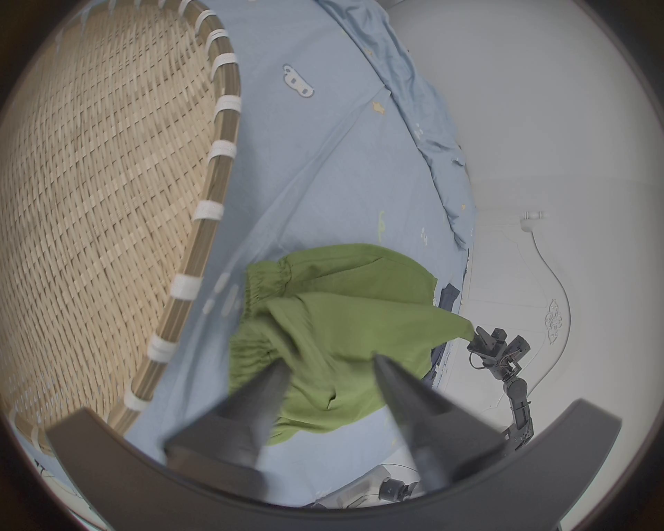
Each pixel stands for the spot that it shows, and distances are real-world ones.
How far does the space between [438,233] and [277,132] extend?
531 millimetres

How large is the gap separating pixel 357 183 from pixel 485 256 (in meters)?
1.156

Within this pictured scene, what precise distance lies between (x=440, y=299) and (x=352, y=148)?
54.7 cm

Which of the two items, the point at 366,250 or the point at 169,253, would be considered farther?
the point at 366,250

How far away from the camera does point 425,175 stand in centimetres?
43.0

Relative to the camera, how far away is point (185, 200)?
0.088 m

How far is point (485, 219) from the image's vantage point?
998mm

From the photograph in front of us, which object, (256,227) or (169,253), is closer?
(169,253)

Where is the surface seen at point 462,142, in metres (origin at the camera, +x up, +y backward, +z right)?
(0.984, -1.044, 1.041)

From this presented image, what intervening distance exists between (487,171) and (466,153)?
0.265 meters

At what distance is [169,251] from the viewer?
8.6 cm

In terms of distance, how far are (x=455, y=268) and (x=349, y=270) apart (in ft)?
2.406

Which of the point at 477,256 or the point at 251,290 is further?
the point at 477,256

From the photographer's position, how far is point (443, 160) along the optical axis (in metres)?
0.446

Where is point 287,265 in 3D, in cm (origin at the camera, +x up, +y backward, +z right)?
(0.1, -14.2, -3.5)

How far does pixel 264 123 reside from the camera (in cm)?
13.5

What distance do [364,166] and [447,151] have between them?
43.8cm

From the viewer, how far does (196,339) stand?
10.9cm

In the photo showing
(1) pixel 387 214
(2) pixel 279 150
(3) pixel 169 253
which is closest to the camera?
(3) pixel 169 253

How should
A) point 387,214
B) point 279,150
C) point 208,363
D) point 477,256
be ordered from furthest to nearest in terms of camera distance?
1. point 477,256
2. point 387,214
3. point 279,150
4. point 208,363

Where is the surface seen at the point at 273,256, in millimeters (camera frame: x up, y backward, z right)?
(8, -152, -51)

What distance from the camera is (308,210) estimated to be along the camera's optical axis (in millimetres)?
178

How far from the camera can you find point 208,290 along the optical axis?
11.5cm
